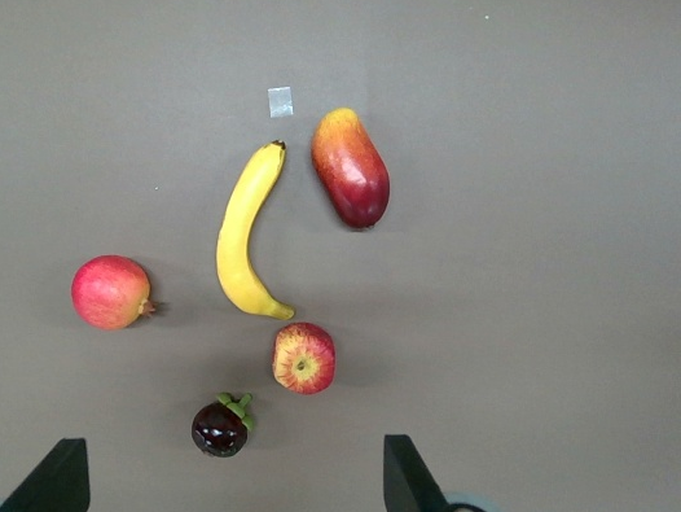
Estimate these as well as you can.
- gap fingertips the dark purple fruit: 0.386 m.
- the apple at (306, 350) lateral position vs fingertips: Right 0.045 m.
- the apple at (306, 350) forward separation from the jaw tips along the approach axis: 0.334 m.
- fingertips → the banana: 0.365 m.
